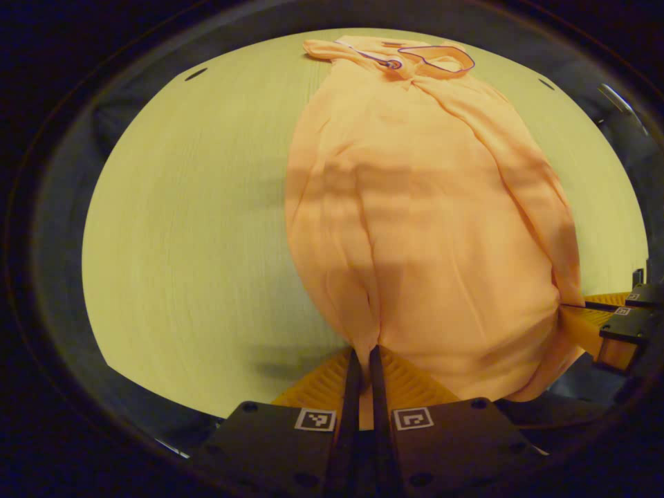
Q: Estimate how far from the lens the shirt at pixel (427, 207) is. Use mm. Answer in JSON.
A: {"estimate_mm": 135}
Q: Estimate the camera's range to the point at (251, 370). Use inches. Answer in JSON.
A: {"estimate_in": 5.2}
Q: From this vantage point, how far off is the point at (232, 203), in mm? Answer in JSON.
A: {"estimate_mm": 152}
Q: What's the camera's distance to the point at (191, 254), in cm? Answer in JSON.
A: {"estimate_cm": 14.8}
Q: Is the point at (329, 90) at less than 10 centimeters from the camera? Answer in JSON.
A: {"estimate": false}
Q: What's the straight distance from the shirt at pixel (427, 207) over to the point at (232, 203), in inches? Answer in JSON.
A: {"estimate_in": 5.5}
